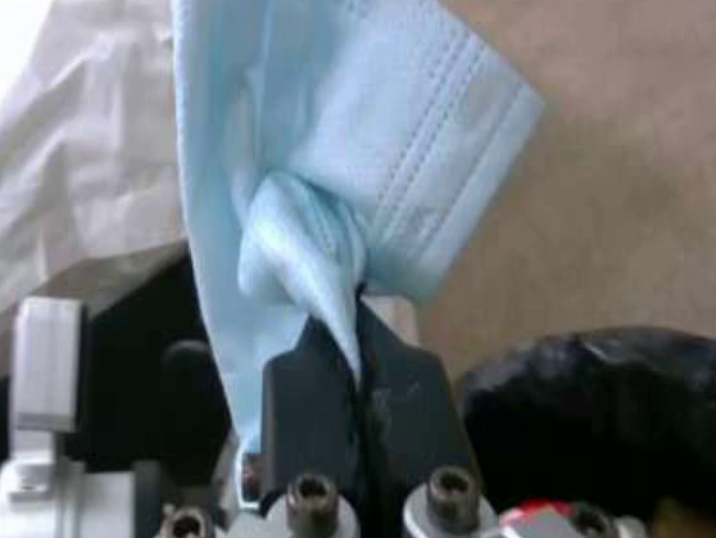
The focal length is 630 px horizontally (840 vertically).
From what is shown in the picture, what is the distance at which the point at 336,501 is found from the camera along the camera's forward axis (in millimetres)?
91

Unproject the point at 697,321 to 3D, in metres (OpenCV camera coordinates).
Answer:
(0.398, 0.050, 0.789)

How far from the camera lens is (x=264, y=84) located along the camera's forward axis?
121mm

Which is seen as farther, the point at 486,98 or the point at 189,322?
the point at 189,322

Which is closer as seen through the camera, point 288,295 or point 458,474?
point 458,474

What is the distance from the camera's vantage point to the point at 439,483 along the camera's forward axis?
3.65 inches

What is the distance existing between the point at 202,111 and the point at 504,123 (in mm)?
57

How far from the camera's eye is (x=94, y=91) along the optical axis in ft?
1.863

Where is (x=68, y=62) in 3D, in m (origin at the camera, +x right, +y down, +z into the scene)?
(-0.273, -0.146, 0.573)

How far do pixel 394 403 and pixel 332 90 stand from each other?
0.046 metres

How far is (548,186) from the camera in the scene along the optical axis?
1.094 m

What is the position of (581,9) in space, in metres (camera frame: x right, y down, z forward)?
(0.479, -0.418, 1.468)

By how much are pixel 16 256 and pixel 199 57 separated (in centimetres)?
55.0

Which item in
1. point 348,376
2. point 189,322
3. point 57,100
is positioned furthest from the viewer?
point 189,322

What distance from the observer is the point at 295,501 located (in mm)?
88

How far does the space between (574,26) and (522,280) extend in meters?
0.644

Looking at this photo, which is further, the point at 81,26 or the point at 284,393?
the point at 81,26

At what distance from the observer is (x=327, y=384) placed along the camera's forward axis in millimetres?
113

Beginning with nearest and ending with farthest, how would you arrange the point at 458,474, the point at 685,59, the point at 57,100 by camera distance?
1. the point at 458,474
2. the point at 57,100
3. the point at 685,59

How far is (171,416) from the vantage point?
73.0 cm

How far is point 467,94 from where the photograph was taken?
0.119 metres

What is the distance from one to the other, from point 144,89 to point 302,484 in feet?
1.777
